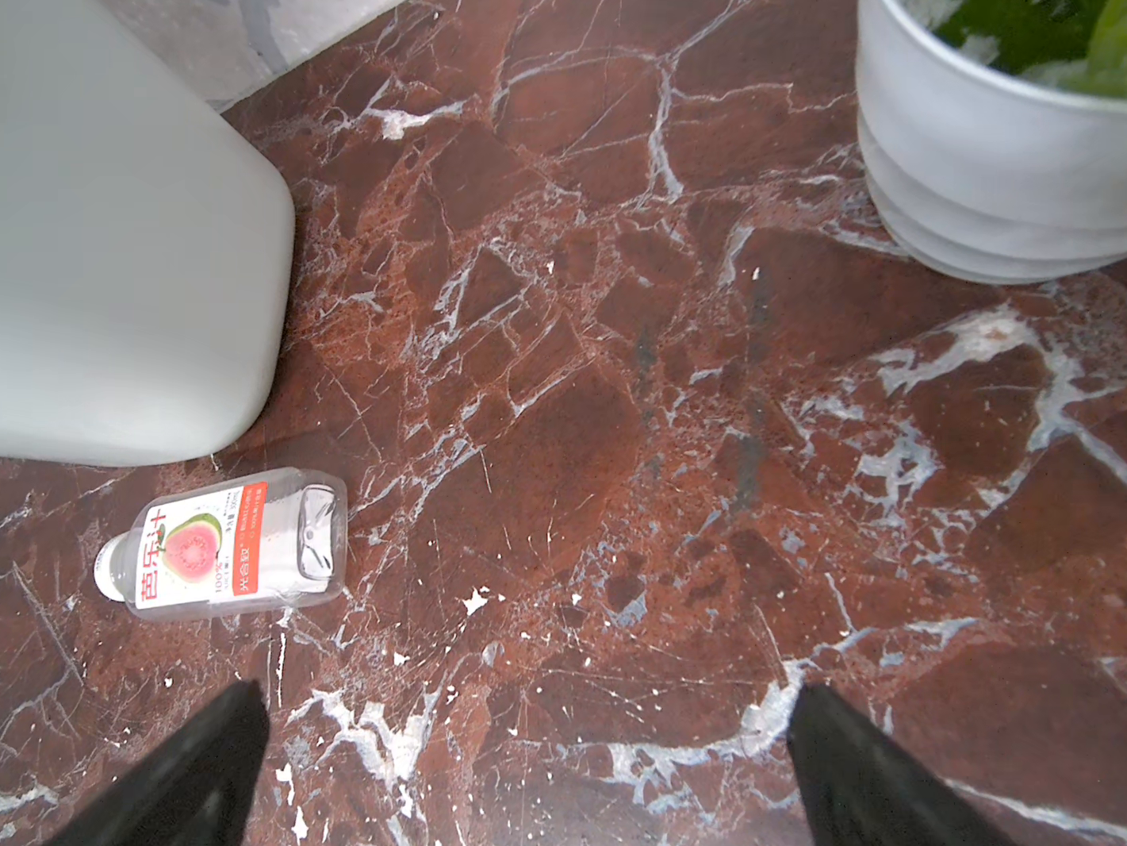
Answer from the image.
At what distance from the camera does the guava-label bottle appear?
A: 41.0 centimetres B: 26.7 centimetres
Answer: B: 26.7 centimetres
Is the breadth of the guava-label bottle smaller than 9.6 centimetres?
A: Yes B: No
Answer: A: Yes
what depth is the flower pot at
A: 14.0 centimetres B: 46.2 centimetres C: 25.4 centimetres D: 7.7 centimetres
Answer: A: 14.0 centimetres
